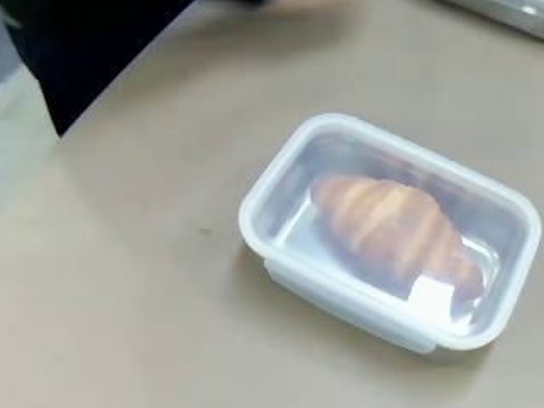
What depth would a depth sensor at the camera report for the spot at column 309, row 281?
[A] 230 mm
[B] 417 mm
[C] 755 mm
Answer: [B] 417 mm
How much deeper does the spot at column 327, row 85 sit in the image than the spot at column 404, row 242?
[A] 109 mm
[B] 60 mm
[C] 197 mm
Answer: [A] 109 mm
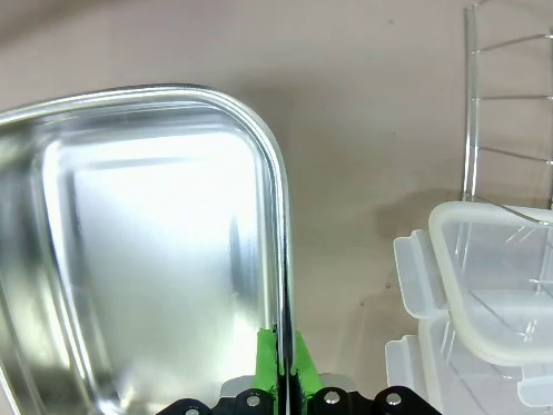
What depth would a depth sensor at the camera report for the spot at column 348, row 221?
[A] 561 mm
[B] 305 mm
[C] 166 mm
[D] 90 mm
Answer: [B] 305 mm
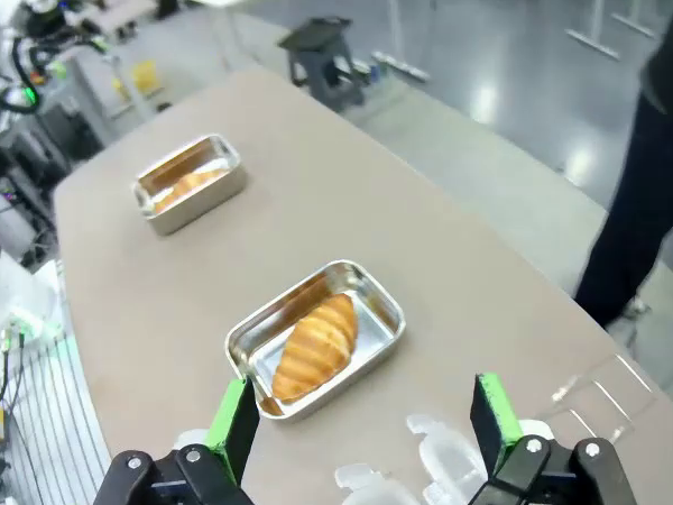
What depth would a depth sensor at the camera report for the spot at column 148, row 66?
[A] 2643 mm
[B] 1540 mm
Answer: [A] 2643 mm
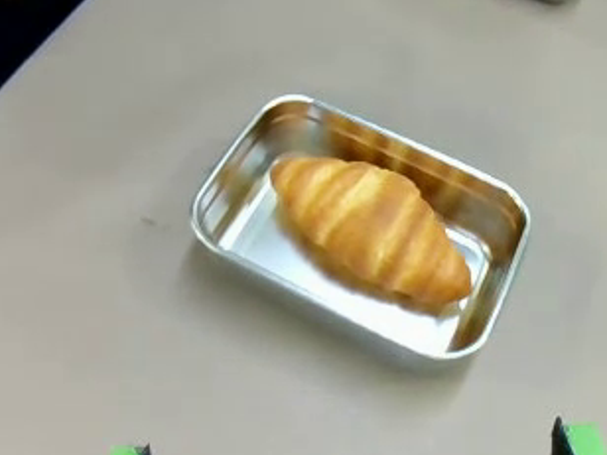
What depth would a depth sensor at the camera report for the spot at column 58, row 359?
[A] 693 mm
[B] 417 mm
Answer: [B] 417 mm
